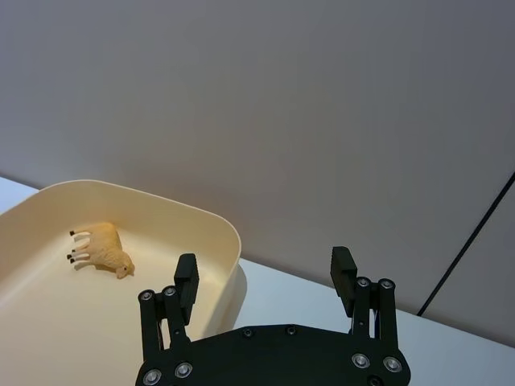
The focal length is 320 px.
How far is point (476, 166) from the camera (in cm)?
24.5
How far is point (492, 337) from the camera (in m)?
0.345
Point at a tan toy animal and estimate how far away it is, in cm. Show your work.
Position in the image: (102, 249)
Edge pixels: (97, 266), (111, 223)
Apparent size = √((111 - 97)² + (266 - 223)²) = 45 px
Real size ≈ 5.3 cm
Distance from the camera = focal length · real size / apparent size = 320 · 5.3 / 45 = 37.7 cm
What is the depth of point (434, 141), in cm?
24.5
